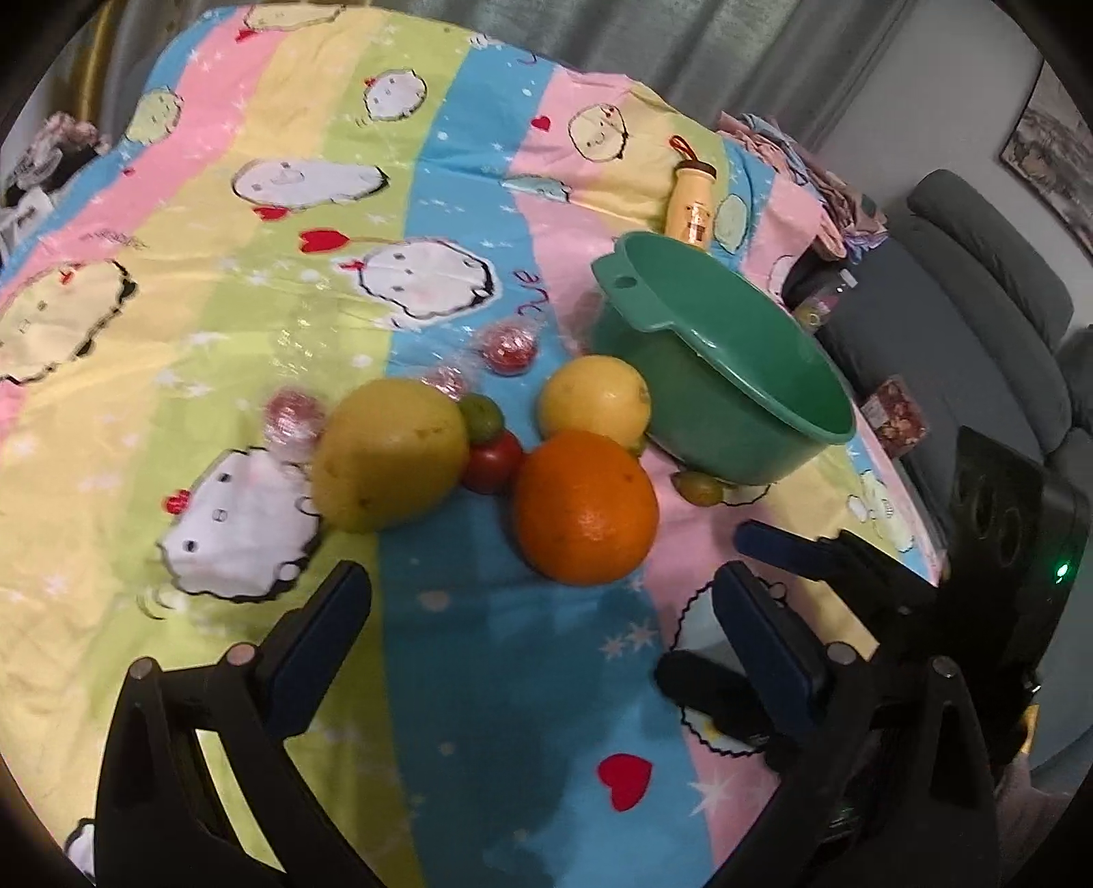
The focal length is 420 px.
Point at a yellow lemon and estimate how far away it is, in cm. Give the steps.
Pixel: (595, 404)
Edges: (541, 391), (651, 412)
Size in the image = √((651 − 541)² + (412 − 391)²) = 112 px
Real size ≈ 5.5 cm
Depth = focal length × real size ÷ size in the image = 420 × 5.5 ÷ 112 = 20.6 cm
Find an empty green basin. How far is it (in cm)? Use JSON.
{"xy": [684, 335], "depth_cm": 18.4}
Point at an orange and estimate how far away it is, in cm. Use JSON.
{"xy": [585, 506], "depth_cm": 15.0}
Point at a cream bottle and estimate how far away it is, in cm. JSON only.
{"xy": [694, 205], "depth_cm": 49.9}
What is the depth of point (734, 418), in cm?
19.5
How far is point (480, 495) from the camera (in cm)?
18.7
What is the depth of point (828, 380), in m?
0.275
